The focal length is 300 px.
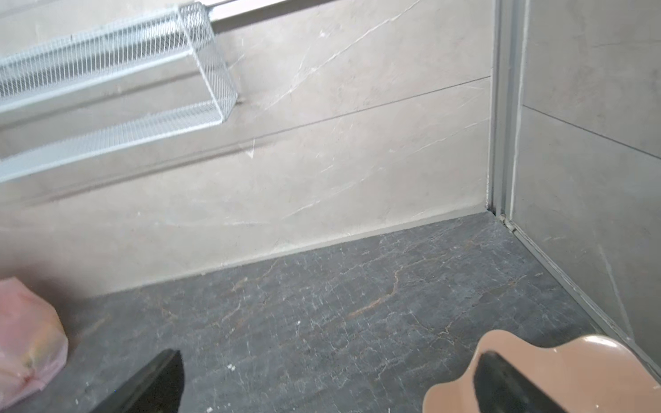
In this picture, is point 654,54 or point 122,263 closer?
point 654,54

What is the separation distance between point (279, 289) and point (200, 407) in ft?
0.630

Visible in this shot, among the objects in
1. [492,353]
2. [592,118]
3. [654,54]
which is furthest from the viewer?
[592,118]

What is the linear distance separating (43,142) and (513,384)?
713mm

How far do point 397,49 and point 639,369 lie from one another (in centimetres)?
45.4

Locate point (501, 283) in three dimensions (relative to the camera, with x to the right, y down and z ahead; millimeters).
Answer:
(251, 105, 445)

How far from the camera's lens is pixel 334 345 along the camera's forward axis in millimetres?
428

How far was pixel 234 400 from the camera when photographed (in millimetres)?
399

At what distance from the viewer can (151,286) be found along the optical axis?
2.077 ft

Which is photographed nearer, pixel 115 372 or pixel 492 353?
pixel 492 353

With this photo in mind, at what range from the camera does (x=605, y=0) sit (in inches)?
12.43

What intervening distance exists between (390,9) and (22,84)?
1.779ft

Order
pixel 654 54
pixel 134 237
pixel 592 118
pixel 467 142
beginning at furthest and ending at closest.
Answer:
pixel 134 237 > pixel 467 142 > pixel 592 118 > pixel 654 54

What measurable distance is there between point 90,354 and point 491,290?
65.8 centimetres

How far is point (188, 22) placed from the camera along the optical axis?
1.202ft

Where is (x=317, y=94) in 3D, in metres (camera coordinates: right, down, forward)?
(-0.023, -0.178, 0.499)

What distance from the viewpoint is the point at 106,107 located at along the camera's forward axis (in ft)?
1.620

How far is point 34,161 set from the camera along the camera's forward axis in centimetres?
44.6

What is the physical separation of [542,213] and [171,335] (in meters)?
0.656

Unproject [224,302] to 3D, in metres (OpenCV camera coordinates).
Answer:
(-0.190, 0.159, 0.546)

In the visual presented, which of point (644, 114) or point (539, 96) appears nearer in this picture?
point (644, 114)

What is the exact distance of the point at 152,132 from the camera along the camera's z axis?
0.407m

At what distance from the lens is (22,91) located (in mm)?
420
